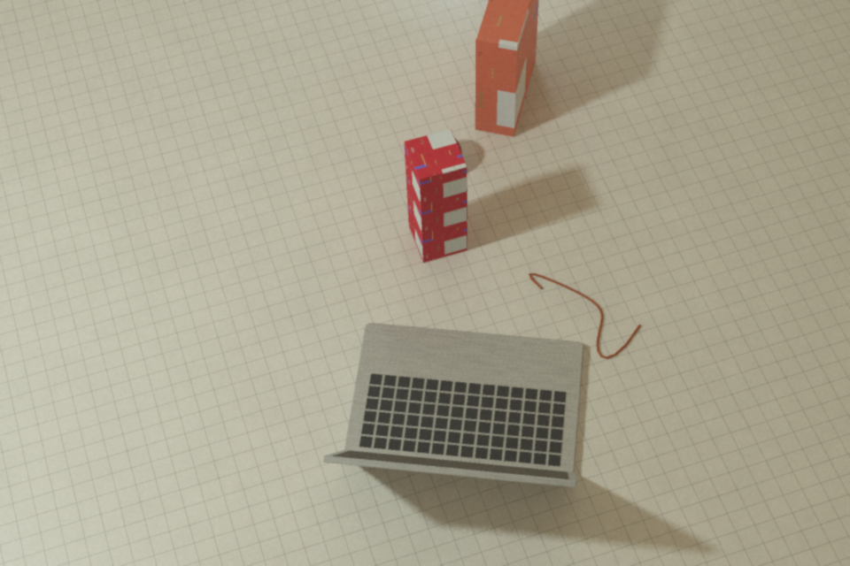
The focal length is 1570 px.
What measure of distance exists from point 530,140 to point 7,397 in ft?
2.757

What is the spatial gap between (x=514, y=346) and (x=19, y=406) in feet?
2.205

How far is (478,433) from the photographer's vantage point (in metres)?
2.062

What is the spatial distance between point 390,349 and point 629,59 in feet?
2.097

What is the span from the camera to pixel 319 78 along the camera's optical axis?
2.423m

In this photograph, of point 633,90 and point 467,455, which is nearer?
point 467,455

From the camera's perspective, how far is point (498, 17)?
2.212m

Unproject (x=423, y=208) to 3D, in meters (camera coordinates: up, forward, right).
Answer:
(0.101, 2.119, -0.002)

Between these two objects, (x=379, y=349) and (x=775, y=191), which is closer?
(x=379, y=349)

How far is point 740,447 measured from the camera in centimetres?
205.5

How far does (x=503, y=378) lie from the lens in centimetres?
210.8

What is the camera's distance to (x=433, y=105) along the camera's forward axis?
2387 mm

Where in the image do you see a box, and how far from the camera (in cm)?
(504, 63), 221.8 cm

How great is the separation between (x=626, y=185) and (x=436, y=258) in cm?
30.5

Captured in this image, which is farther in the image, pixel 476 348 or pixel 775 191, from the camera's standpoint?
pixel 775 191

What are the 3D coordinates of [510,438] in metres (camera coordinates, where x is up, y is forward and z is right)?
(-0.203, 2.056, 0.112)

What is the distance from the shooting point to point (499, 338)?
84.35 inches

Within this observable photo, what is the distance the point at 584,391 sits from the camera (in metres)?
2.107
